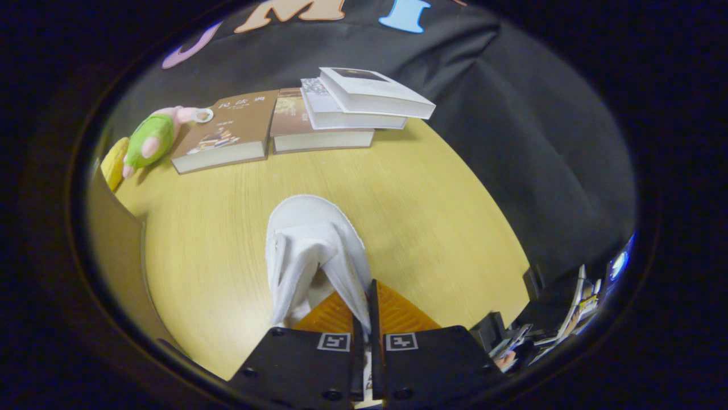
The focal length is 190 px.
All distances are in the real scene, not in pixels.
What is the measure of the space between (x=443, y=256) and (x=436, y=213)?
2.99 inches

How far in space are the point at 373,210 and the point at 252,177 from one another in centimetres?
18.4

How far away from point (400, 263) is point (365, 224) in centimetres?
7.1

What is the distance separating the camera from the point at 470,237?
0.849 ft

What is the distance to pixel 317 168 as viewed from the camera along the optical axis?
10.48 inches

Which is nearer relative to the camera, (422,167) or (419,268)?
(419,268)

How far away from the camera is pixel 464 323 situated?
18.6 centimetres

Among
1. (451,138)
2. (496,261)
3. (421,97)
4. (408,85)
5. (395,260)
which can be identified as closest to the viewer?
(395,260)

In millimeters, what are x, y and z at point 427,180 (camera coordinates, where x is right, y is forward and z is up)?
(103, 307, 62)

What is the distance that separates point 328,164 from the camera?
276mm

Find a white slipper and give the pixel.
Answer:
(310, 250)

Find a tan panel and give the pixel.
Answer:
(116,250)

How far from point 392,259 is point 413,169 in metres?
0.19

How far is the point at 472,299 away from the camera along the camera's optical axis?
20.6cm

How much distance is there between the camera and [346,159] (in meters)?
0.29

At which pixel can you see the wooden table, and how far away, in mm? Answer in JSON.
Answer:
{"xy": [421, 210], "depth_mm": 266}

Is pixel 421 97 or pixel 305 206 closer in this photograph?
pixel 305 206

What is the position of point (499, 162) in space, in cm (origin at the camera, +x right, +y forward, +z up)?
(52.5, 58.9, 23.1)

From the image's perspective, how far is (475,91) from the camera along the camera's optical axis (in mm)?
536

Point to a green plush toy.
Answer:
(151, 139)

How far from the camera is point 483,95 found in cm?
51.2
